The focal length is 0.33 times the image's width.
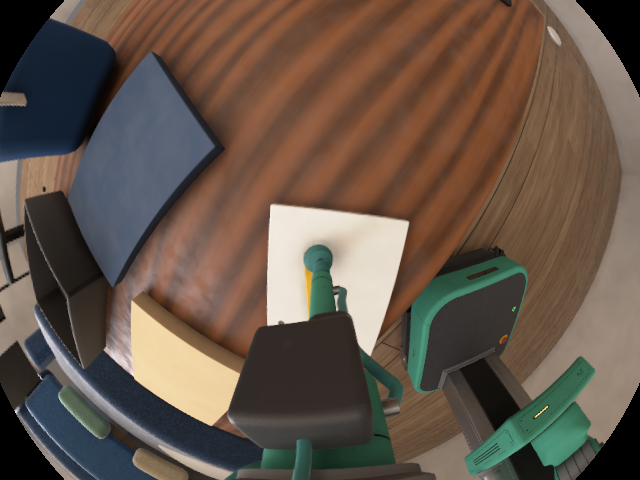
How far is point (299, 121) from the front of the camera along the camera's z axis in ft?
0.687

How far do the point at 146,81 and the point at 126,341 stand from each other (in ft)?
1.807

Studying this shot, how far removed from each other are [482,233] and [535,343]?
1593 millimetres

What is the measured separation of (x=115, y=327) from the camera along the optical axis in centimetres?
31.1

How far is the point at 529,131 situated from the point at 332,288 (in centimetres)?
125.3

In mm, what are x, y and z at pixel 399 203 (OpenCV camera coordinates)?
(94, -43, 236)

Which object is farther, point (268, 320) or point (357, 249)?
point (268, 320)

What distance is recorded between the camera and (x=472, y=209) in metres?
0.237

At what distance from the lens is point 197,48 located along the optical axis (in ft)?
0.557

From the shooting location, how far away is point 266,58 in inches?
7.22

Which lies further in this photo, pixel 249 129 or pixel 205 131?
pixel 249 129

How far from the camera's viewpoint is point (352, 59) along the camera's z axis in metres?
0.185

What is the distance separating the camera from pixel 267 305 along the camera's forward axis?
0.262 metres

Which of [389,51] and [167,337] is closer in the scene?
[389,51]

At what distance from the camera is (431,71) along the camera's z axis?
18.5 cm

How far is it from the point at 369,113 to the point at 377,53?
3.54 inches

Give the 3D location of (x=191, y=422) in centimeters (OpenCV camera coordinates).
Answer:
(-84.3, 119.7, 82.7)

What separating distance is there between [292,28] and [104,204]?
14.53 inches

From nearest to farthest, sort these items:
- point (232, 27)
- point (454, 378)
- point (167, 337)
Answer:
point (232, 27)
point (167, 337)
point (454, 378)

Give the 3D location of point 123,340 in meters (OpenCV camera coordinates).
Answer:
(-0.494, 0.252, 0.322)

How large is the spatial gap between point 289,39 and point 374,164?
0.644ft

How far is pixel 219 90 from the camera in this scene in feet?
0.636

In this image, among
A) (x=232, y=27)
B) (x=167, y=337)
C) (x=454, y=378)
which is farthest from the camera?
(x=454, y=378)
